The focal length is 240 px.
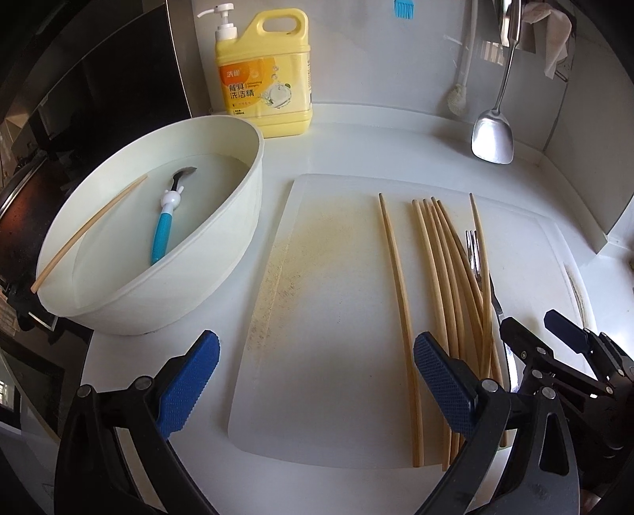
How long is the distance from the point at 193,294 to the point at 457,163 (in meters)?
0.385

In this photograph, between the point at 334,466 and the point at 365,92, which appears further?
the point at 365,92

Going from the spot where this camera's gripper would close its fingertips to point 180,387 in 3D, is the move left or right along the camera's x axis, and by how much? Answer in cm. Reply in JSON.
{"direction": "left", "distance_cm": 4.7}

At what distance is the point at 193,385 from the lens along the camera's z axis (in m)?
0.076

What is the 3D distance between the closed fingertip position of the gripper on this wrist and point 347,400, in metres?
0.052

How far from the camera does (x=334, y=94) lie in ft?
1.145

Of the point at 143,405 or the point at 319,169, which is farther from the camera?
the point at 319,169

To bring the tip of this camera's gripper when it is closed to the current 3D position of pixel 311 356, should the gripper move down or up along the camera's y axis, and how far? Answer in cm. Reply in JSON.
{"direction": "down", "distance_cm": 2.4}

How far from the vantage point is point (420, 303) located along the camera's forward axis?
168 mm

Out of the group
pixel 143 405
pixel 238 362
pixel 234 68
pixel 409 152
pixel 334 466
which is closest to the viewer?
pixel 143 405

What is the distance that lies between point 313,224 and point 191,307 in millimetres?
125

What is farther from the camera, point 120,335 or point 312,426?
point 120,335

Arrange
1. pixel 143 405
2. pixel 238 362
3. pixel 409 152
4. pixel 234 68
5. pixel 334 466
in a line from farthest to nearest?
pixel 409 152 > pixel 234 68 > pixel 238 362 > pixel 334 466 > pixel 143 405

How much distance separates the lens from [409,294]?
0.565ft

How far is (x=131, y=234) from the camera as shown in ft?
0.674

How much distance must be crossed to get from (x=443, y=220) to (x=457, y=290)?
0.078 m

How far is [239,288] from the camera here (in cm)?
19.2

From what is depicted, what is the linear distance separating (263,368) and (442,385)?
11.2 centimetres

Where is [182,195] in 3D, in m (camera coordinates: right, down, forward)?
(-0.149, -0.078, 0.234)

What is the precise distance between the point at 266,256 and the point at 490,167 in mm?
387

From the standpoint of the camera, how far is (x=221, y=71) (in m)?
0.245

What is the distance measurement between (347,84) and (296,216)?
293 mm

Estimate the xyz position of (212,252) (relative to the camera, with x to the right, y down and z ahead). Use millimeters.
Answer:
(-67, -9, 148)

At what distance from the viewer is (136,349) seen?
0.159 metres

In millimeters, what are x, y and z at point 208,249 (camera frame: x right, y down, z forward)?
(-68, -10, 141)

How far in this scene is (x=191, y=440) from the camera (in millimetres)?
121

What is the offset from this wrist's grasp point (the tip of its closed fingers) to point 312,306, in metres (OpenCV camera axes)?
(-0.003, -0.006, 0.040)
